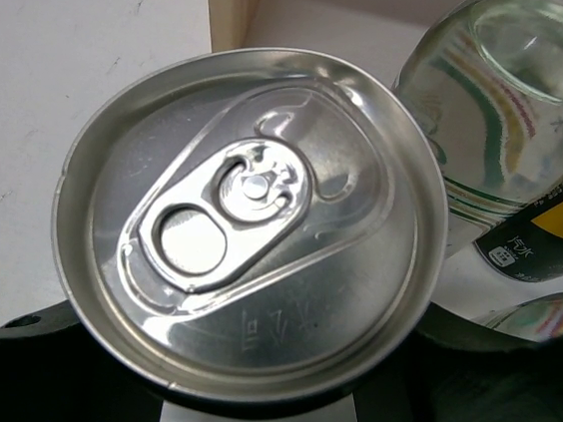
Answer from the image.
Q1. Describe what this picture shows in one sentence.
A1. A close-up from above shows the silver top of an unopened can with a pull tab, with dark gripper parts below it and clear, colorfully striped containers on the right.

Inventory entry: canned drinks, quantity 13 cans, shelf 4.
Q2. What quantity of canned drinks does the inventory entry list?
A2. The entry lists 13 cans.

Q3. camera to point (299, 182) distance pls
A3. 8.2 cm

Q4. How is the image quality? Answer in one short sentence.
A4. The image is a little soft and grainy, but the main details are easy to make out.

Q5. what depth is point (457, 167) at
A5. 11.8 cm

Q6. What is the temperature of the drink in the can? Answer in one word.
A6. Unknown

Q7. I'd like the distance from the camera to the can seen at (249, 229).
A7. 7.9 cm

